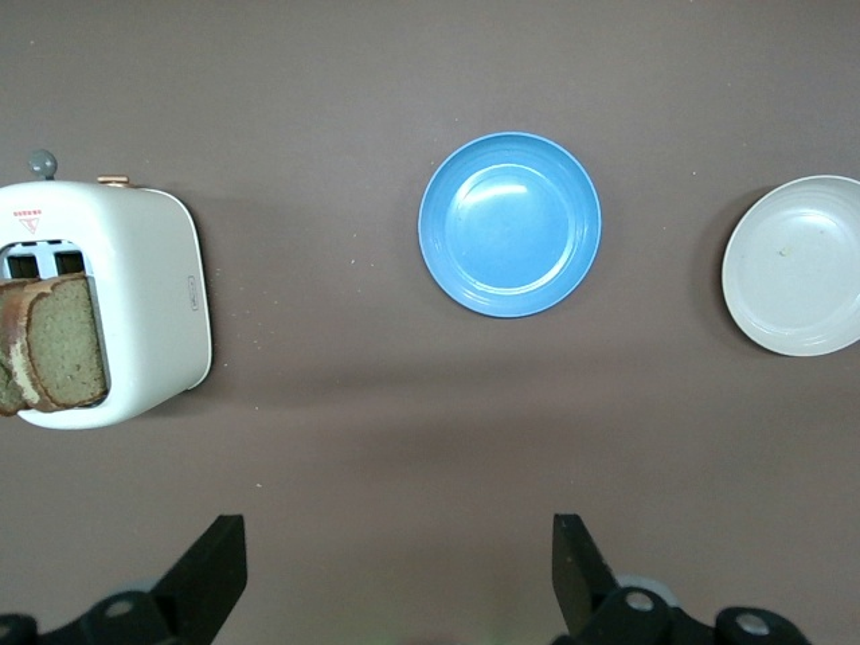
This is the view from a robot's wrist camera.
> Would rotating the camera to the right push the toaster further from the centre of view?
yes
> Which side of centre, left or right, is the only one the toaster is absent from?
right
